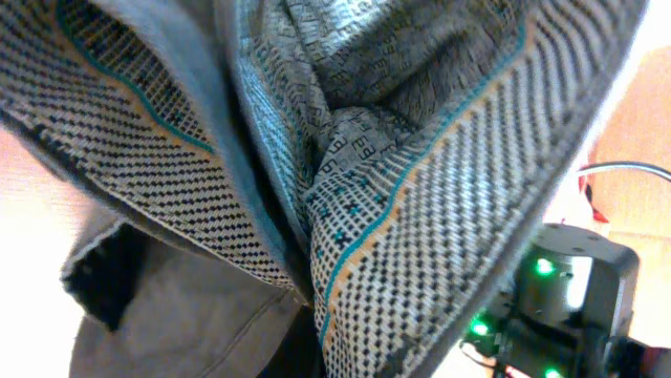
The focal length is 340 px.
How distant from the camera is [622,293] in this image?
0.21m

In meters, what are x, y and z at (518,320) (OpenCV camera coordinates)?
(0.139, 0.101, 0.260)

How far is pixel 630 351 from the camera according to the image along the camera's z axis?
0.748 ft

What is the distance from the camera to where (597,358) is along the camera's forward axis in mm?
219

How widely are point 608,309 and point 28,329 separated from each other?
383 millimetres

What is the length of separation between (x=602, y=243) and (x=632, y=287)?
0.101 feet

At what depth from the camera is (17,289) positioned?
0.23 m

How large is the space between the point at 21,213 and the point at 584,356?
0.39 metres

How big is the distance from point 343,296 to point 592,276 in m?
0.23

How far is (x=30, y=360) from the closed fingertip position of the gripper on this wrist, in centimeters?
26.6

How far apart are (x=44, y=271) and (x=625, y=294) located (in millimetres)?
384

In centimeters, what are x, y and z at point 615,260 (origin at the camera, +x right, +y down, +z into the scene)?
(17.1, 4.4, 20.7)

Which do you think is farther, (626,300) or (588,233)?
(588,233)

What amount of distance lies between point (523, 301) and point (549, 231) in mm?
55

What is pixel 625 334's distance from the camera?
0.744 feet

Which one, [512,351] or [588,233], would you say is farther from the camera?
[512,351]

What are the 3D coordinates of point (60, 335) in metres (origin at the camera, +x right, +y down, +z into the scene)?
(-0.199, 0.104, 0.241)

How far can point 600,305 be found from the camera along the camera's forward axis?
215 mm

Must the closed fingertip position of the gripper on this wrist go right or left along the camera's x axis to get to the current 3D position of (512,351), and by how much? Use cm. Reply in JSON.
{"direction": "right", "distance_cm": 13.6}

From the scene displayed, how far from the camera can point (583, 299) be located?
0.729 ft

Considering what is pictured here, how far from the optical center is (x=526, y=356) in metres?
0.25

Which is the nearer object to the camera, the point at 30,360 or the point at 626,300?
the point at 626,300

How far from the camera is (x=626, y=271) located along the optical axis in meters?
0.20

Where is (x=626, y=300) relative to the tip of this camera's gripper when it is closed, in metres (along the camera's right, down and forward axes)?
(0.183, 0.037, 0.118)
